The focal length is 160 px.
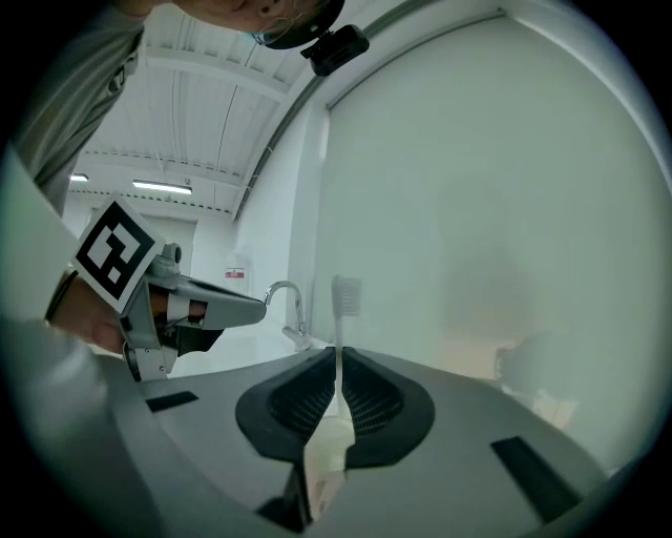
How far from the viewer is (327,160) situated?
965 millimetres

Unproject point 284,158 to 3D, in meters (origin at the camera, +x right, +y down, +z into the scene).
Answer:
(-0.480, -0.977, 1.201)

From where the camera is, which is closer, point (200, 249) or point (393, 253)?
point (393, 253)

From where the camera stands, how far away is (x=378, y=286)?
22.32 inches

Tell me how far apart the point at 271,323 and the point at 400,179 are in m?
0.983

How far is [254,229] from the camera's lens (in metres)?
1.659

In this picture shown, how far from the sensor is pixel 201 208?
3.394 meters

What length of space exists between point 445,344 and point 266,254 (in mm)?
1194

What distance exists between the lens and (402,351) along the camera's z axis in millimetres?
457

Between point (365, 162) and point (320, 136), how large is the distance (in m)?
0.651

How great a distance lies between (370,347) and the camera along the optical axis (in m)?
0.550

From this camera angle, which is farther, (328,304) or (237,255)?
(237,255)

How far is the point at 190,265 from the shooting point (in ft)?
10.498

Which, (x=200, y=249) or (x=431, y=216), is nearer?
(x=431, y=216)

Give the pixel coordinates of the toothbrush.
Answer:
(338,327)

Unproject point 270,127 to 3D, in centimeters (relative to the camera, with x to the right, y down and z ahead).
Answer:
(-76.7, -159.1, 136.2)

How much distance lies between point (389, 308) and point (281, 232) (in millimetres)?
756

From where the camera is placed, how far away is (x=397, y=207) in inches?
21.35
